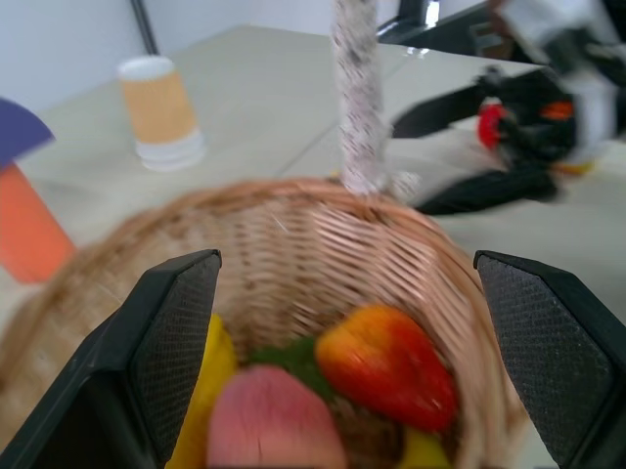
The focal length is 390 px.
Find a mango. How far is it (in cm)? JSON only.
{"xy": [391, 366], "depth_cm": 17.7}
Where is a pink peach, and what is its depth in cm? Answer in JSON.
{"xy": [275, 421], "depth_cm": 15.1}
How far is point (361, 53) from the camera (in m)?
0.145
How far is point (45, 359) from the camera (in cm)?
16.0
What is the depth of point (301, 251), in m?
0.233
